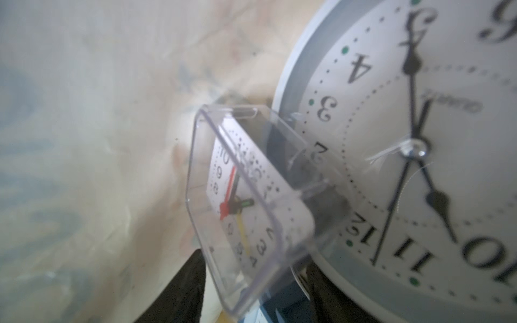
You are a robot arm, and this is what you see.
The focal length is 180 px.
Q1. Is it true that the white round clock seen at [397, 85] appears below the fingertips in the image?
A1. no

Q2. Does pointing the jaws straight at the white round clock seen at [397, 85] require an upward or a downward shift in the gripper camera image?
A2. up

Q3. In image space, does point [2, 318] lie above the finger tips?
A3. no

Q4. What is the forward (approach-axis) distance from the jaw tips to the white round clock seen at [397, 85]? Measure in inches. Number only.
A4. 0.7

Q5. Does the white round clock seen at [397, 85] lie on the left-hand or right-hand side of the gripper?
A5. right

